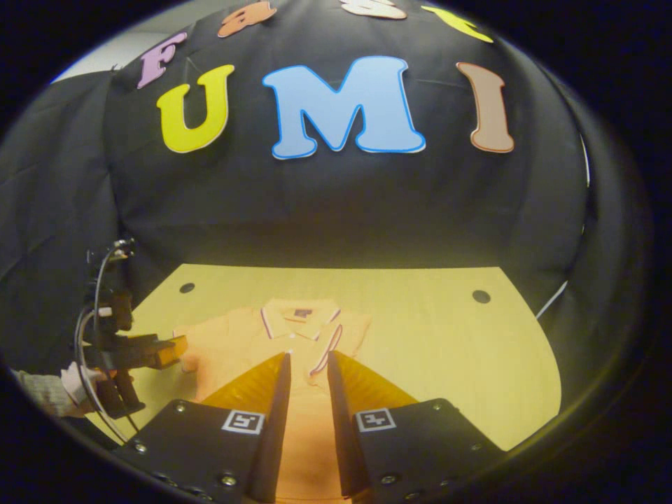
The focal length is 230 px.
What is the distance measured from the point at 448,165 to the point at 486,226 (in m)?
0.229

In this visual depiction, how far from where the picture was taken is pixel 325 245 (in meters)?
0.624

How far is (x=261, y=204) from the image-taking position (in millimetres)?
559

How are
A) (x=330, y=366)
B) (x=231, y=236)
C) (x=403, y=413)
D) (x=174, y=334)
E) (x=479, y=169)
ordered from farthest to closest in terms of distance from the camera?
(x=231, y=236)
(x=479, y=169)
(x=174, y=334)
(x=330, y=366)
(x=403, y=413)

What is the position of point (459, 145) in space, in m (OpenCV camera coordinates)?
(0.304, -0.286, 0.421)

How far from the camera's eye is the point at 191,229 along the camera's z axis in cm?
61.1

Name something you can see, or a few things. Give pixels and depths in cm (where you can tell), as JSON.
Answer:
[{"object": "orange polo shirt", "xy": [252, 344], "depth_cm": 39.0}, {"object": "grey sleeve", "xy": [38, 391]}, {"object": "pale wooden desk", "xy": [433, 350], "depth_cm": 36.6}]

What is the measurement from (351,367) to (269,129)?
54.8cm

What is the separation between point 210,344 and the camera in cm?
37.6

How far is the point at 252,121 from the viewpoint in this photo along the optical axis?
0.430 meters

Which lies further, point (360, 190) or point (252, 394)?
point (360, 190)

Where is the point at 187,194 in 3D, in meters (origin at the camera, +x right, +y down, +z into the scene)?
(-0.432, -0.198, 0.541)

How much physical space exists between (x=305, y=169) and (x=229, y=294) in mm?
419

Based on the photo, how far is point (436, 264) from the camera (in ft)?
2.061

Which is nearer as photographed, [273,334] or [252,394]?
[252,394]

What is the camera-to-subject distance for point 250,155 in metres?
0.483

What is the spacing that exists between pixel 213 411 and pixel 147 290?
2.807 ft

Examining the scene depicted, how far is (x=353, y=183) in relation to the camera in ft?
1.682
